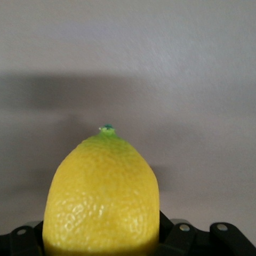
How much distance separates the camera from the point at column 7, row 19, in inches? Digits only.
6.4
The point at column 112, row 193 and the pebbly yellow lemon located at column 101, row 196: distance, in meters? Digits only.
0.005
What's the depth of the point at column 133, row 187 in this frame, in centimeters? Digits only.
9.3
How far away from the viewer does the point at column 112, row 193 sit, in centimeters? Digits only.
8.8
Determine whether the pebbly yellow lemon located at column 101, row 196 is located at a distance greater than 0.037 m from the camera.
Yes
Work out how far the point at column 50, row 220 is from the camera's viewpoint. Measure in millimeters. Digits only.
92
